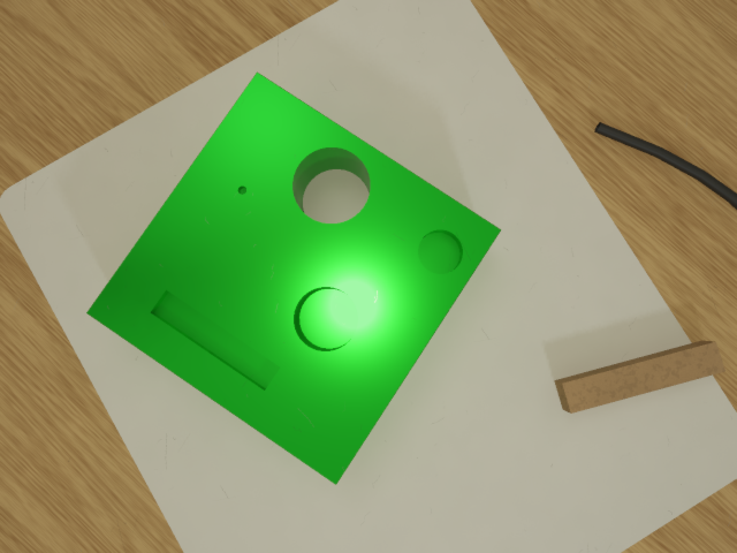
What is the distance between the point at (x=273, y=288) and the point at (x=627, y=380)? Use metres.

0.19

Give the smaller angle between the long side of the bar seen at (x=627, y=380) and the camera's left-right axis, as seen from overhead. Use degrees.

15

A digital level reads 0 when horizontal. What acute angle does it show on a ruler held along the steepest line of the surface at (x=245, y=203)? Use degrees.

0

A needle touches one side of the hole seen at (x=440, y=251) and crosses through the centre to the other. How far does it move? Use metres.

0.02

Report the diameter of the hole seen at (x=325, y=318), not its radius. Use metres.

0.03

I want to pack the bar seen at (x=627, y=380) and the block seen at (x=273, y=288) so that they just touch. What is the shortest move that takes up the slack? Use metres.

0.08

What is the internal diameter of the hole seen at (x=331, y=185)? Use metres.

0.04

